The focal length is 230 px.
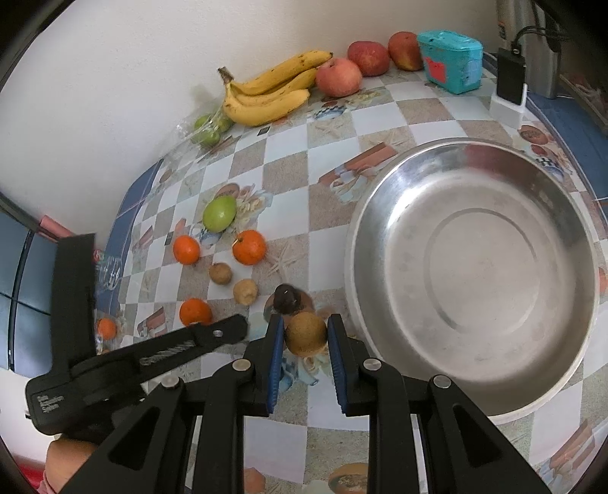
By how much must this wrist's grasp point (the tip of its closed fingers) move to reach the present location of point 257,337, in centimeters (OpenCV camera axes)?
(-4.6, 3.9, 8.9)

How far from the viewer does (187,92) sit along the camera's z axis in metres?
0.396

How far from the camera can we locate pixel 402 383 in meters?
0.066

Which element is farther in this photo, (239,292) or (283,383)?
(239,292)

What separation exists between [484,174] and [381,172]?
109 millimetres

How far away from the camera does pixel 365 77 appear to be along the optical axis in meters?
0.306

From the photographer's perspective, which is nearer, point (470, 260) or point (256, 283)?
point (470, 260)

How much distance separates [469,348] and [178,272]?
361mm

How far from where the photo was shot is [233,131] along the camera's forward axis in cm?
40.7

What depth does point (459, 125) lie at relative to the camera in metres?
0.199

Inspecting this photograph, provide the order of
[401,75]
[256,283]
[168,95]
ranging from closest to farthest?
1. [256,283]
2. [401,75]
3. [168,95]

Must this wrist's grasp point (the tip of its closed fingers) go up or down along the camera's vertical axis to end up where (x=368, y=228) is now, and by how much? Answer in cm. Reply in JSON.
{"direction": "up", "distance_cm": 6.3}

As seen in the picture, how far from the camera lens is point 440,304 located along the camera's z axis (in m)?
0.158

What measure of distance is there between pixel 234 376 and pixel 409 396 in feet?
0.206

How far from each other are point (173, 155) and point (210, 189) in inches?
8.22

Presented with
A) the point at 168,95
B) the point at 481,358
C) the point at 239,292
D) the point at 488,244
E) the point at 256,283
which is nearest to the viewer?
the point at 481,358

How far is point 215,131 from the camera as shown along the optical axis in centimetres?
38.4

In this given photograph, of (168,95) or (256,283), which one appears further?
(168,95)

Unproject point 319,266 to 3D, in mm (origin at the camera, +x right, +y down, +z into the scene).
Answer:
(16, 5, 217)

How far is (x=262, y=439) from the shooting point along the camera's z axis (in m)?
0.174

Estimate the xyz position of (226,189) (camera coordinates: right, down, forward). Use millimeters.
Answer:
(-115, -108, 328)

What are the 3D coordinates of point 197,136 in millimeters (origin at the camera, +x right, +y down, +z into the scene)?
(-207, -247, 380)

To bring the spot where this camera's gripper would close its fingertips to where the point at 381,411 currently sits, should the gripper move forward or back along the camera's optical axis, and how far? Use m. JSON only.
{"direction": "back", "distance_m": 0.073}

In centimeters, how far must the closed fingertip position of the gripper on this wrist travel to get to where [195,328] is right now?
6.2

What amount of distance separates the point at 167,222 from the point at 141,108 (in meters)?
0.377

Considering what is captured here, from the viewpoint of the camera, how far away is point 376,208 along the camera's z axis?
0.609 ft

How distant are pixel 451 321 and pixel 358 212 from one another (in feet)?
0.379
